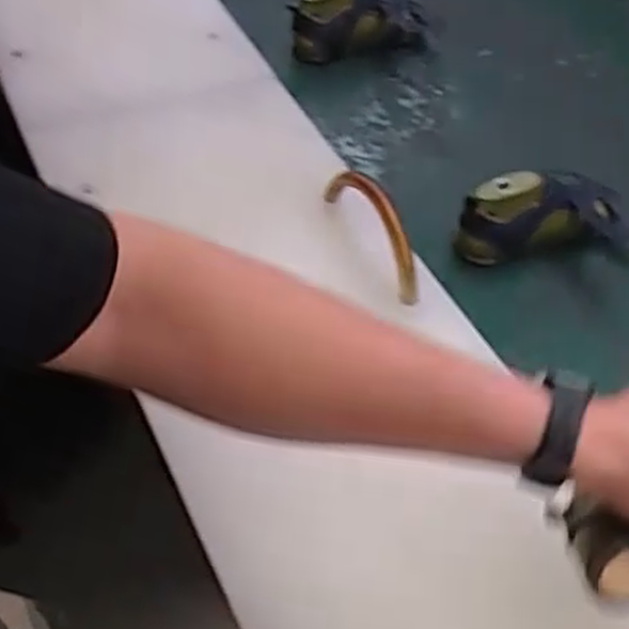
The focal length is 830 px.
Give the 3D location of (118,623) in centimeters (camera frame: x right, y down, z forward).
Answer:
(-13.4, 21.3, 58.7)

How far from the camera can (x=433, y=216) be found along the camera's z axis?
85.6cm

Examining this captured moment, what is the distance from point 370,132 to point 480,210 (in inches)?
8.06

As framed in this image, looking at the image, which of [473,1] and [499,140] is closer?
[499,140]

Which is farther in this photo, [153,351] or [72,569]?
[72,569]

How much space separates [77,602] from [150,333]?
0.976 ft

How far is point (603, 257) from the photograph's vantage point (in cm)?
73.4

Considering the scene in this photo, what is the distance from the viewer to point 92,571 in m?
0.570

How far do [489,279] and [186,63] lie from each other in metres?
0.374

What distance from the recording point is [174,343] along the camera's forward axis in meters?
0.373

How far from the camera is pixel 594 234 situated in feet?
2.350

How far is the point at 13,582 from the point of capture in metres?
0.584

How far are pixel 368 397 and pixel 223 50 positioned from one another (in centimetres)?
59.6

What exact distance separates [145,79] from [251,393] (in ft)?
1.917

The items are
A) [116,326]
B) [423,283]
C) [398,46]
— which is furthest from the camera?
[398,46]

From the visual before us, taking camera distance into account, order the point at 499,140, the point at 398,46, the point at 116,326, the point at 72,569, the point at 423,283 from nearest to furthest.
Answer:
the point at 116,326
the point at 72,569
the point at 423,283
the point at 499,140
the point at 398,46

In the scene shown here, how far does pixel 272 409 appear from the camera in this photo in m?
0.393

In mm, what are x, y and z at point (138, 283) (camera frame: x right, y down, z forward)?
(-75, -13, 367)

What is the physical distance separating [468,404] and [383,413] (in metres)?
0.040

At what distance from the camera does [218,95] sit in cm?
84.7

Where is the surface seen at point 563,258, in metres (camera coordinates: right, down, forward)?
(0.224, -0.050, 0.730)

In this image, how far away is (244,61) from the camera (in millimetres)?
857

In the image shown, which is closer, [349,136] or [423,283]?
[423,283]
